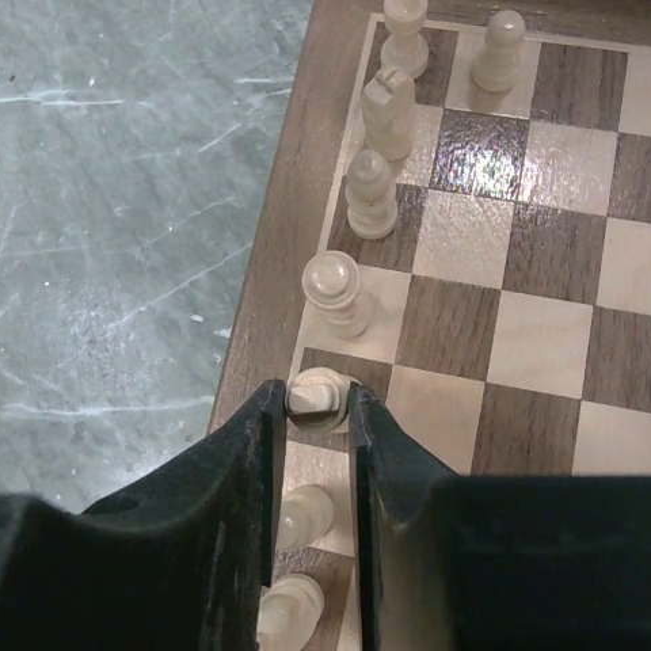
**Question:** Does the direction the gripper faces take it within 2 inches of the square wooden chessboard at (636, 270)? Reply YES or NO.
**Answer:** NO

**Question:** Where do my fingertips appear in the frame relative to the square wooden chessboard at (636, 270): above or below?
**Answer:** below

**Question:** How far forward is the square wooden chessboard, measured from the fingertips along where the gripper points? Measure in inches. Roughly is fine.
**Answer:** 2 inches

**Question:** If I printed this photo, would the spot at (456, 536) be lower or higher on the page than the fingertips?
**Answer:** lower

